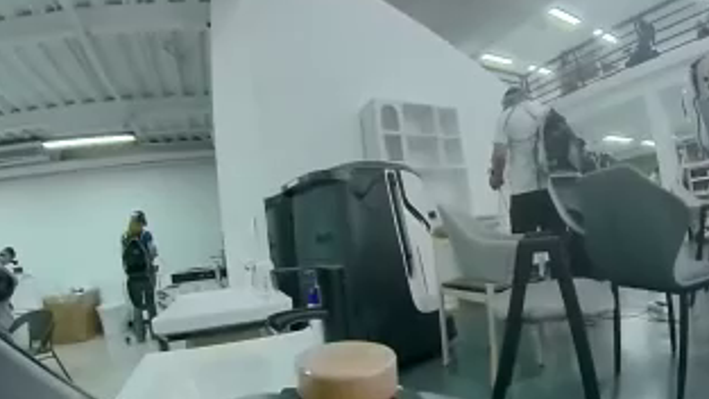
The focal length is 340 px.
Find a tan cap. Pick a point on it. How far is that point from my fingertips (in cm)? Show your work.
Where the fingertips would meet: pixel (324, 383), depth ≈ 10.7 cm
Tan cap: pixel (347, 375), depth ≈ 9.9 cm
Forward = object depth - fingertip depth = 9.9 - 10.7 = -0.8 cm
Right of the fingertips ≈ 0.7 cm
Down from the fingertips ≈ -0.7 cm
Straight-line distance = sqrt(forward^2 + right^2 + down^2) = sqrt((-0.8)^2 + 0.7^2 + (-0.7)^2) = 1.3 cm
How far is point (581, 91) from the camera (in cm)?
527.3
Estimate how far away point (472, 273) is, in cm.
98.6
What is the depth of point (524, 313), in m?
0.870
